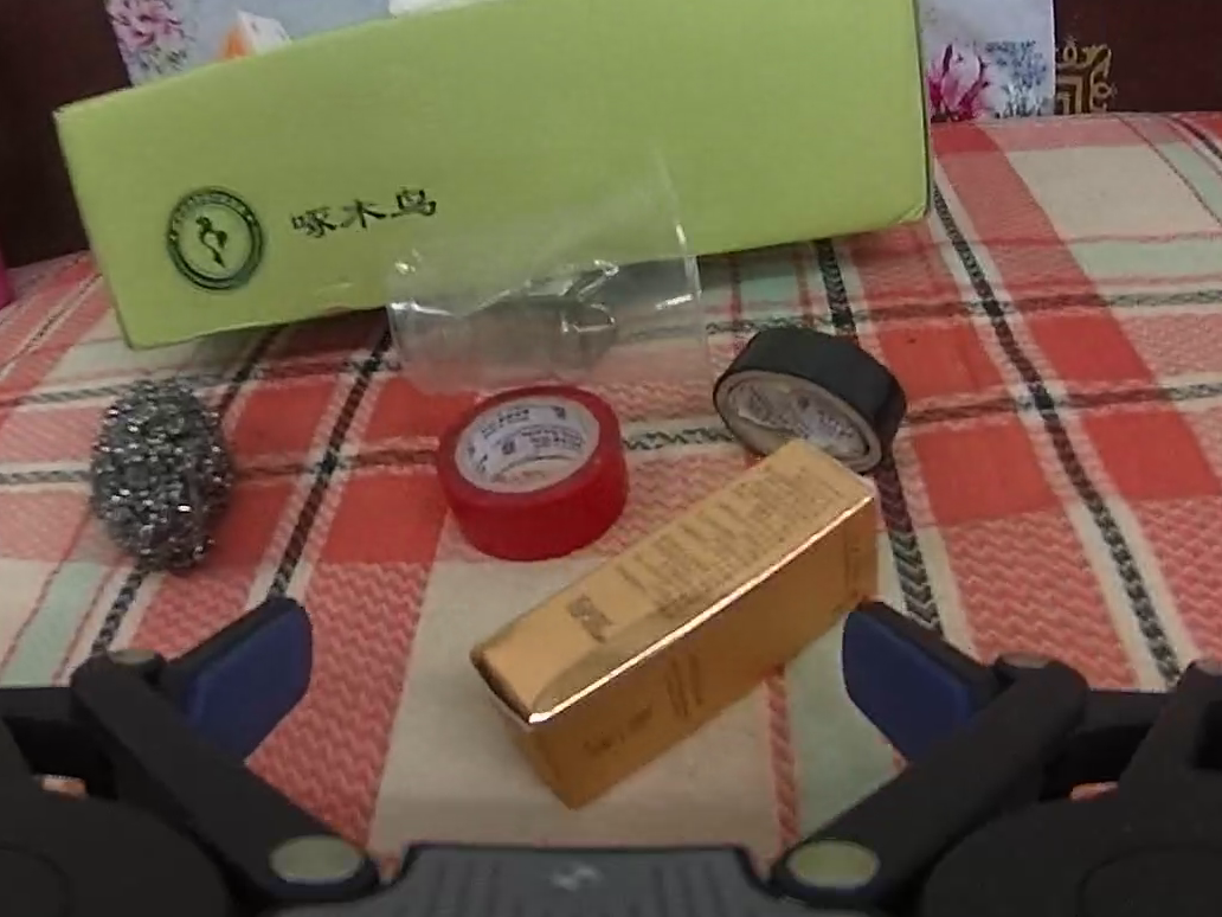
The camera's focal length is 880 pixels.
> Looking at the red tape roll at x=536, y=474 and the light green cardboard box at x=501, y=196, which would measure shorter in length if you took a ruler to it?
the red tape roll
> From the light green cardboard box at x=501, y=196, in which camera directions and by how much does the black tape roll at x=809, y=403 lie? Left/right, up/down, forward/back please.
7.9cm to the right, 6.2cm down, 5.3cm back
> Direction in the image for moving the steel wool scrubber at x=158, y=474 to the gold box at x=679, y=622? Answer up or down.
down
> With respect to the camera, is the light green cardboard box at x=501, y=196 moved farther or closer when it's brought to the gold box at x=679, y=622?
closer
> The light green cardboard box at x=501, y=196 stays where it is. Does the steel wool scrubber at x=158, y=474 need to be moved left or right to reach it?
right
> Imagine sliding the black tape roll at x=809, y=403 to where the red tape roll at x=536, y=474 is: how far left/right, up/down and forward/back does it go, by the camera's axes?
6.6cm to the left, 1.7cm down, 0.2cm forward
